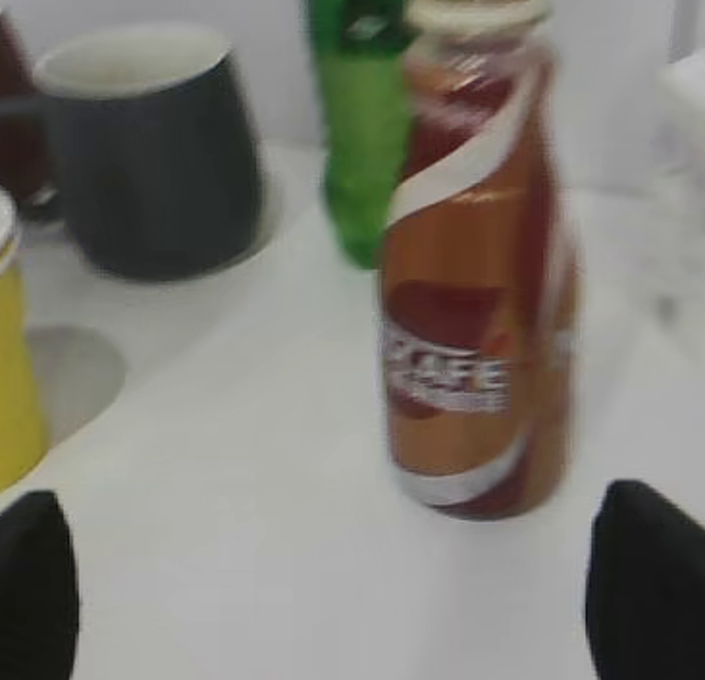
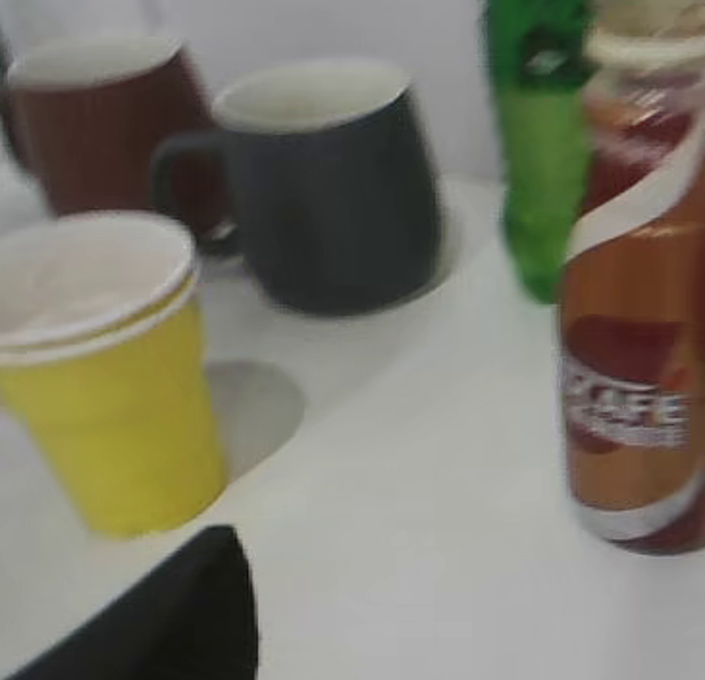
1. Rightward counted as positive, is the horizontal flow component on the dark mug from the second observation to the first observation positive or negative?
negative
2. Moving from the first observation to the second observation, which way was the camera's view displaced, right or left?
left
